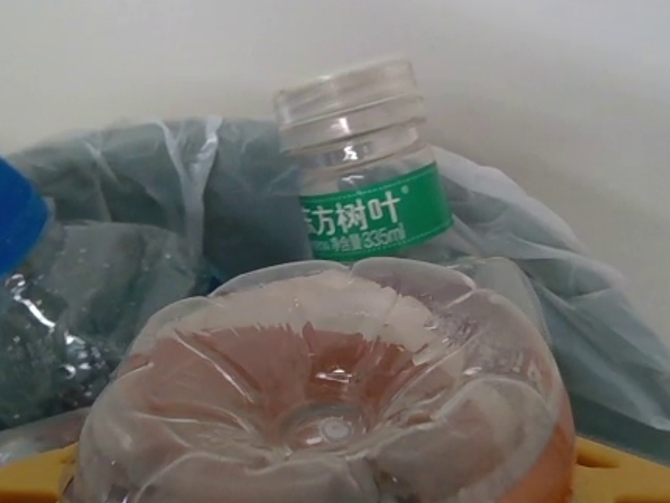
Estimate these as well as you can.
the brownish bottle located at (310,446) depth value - 0.07 meters.
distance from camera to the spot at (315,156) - 0.16 meters.
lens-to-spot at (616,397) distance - 0.17 meters.
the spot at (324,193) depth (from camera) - 0.16 meters.
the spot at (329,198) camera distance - 0.16 meters.
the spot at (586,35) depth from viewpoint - 0.29 meters.
